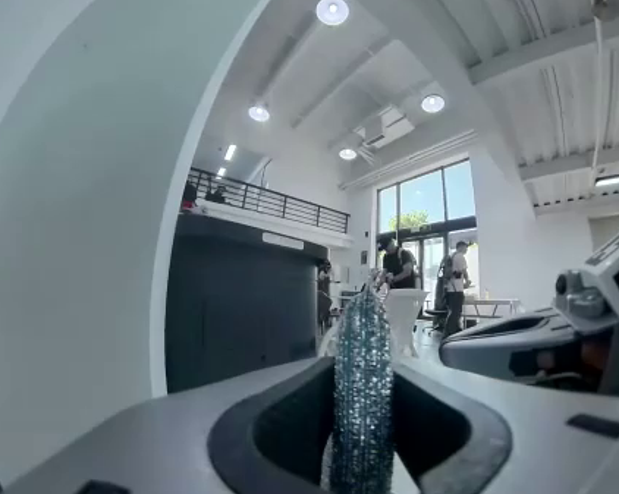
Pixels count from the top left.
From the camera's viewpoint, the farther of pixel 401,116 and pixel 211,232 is pixel 401,116.
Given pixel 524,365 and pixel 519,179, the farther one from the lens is pixel 519,179.
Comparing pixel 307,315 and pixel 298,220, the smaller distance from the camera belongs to pixel 307,315.
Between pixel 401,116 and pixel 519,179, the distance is 3.48 m.
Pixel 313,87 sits 4.76 m from the camera.
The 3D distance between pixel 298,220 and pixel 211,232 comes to 6.58 m.
